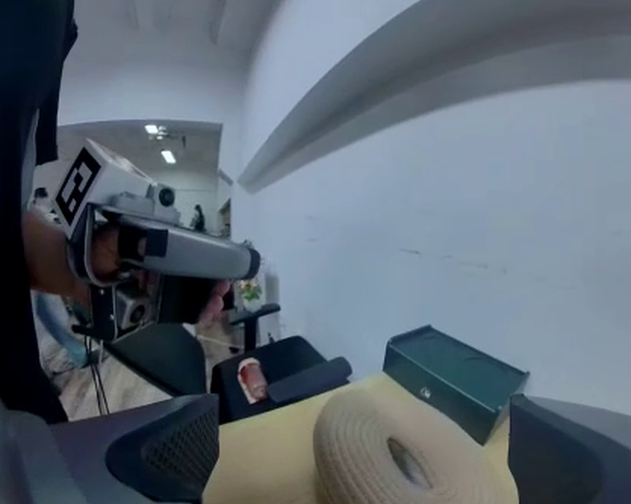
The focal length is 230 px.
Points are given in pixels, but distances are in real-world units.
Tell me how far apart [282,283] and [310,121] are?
0.930 meters

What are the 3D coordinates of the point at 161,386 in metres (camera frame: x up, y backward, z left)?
(-0.285, -0.433, 0.363)

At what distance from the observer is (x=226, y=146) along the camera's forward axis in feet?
7.275

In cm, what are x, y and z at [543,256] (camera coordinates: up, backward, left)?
(0.6, -25.4, -35.6)

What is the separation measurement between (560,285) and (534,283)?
4.3cm

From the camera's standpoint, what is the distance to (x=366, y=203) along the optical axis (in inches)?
26.63

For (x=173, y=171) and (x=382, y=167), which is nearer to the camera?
(x=382, y=167)

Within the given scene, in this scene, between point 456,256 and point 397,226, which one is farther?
point 397,226

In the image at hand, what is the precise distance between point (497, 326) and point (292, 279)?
1052 mm

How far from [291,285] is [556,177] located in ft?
4.004

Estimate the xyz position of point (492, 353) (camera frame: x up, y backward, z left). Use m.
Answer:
(-0.187, -0.322, -0.330)

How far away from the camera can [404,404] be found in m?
0.219

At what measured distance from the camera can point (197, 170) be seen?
4405mm

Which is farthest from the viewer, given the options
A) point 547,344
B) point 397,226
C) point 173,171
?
point 173,171

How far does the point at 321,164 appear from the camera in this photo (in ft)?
3.074

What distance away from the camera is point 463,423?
0.242 m

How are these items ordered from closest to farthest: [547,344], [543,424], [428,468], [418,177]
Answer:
[543,424] < [428,468] < [547,344] < [418,177]

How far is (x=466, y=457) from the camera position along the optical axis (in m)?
0.136

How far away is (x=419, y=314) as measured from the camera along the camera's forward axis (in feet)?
1.616

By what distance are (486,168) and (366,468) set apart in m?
0.490

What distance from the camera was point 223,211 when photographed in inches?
160.42

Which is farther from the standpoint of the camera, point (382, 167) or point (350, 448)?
point (382, 167)

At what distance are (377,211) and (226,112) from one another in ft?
7.513
